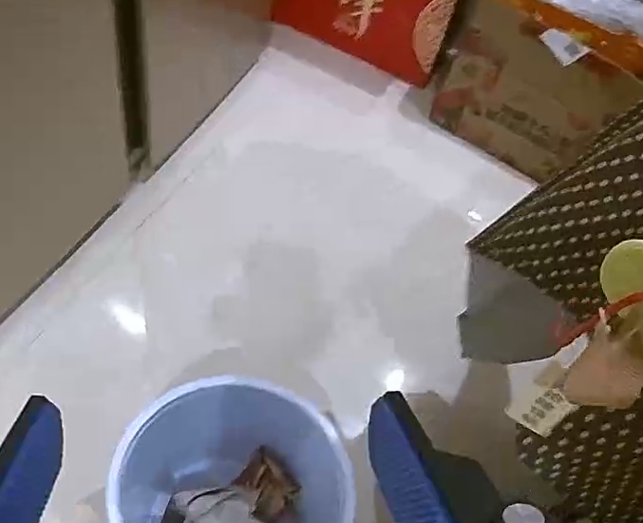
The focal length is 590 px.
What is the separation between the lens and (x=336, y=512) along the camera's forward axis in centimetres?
57.9

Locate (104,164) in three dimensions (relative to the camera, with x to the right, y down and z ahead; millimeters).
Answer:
(-342, -155, 878)

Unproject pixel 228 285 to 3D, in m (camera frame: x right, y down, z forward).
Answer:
(-0.154, 0.040, 0.967)

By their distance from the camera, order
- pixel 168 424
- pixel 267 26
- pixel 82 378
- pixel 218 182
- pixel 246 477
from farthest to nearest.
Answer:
pixel 267 26 → pixel 218 182 → pixel 82 378 → pixel 246 477 → pixel 168 424

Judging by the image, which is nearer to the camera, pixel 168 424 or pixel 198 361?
pixel 168 424

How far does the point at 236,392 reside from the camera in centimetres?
60.9

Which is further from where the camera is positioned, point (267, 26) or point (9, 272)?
point (267, 26)

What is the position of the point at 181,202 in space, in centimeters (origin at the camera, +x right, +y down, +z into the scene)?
(-25.1, -10.8, 103.6)

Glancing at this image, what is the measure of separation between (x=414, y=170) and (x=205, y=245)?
1.535 feet

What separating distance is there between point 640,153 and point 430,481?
0.326m

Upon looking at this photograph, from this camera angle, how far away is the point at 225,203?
1.056 metres

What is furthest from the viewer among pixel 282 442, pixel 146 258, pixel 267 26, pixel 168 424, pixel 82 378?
pixel 267 26

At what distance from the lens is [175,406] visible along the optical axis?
0.585 m

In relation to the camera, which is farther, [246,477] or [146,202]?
[146,202]

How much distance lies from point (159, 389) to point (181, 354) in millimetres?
68

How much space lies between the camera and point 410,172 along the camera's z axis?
1.194m

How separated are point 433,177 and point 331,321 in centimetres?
41.6

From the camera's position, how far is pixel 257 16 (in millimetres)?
1149

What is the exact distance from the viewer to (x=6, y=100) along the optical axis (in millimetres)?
599

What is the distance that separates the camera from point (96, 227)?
97.0 cm

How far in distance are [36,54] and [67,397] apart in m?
0.498

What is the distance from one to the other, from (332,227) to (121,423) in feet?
1.676

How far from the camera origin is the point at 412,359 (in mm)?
959
